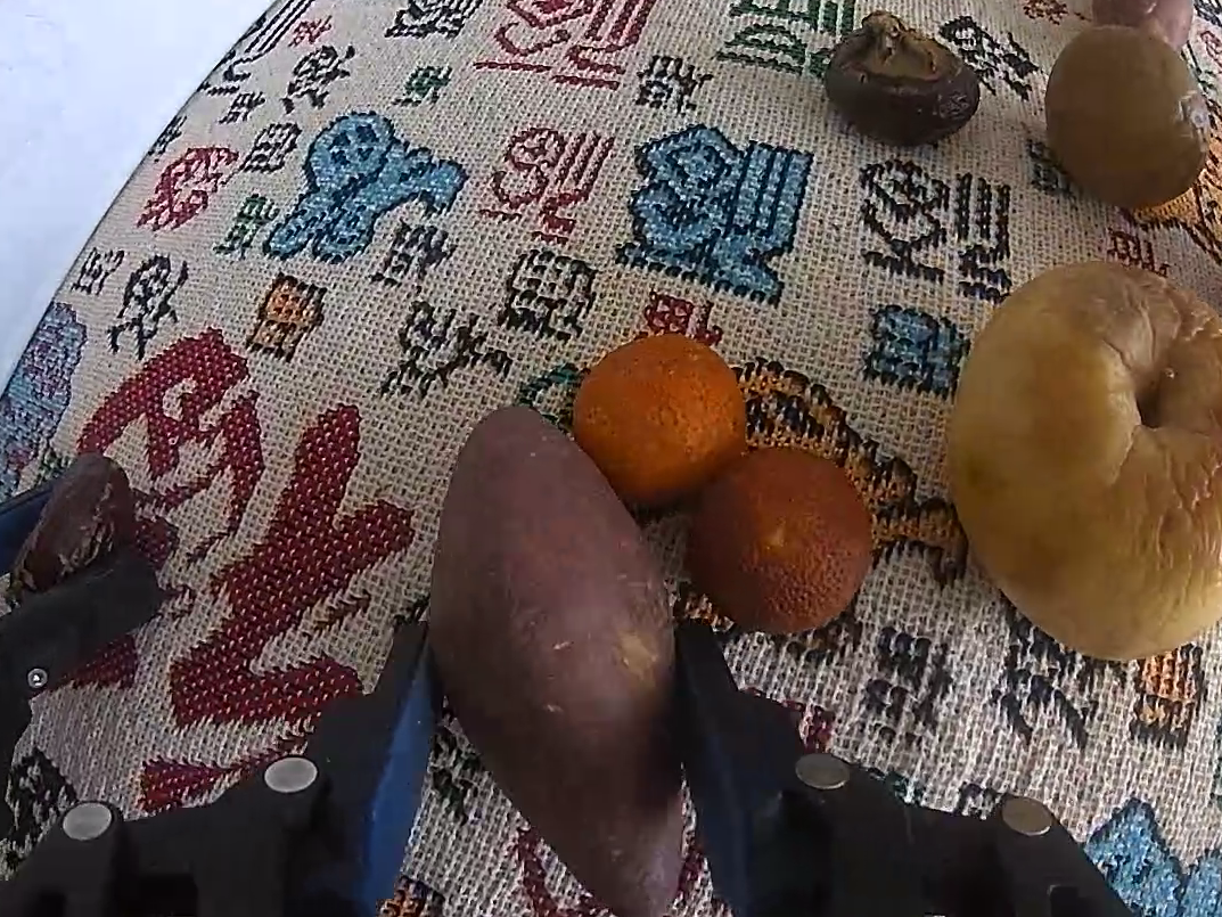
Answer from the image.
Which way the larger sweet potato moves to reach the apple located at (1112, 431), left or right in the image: right.
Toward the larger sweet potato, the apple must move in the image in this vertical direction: down.
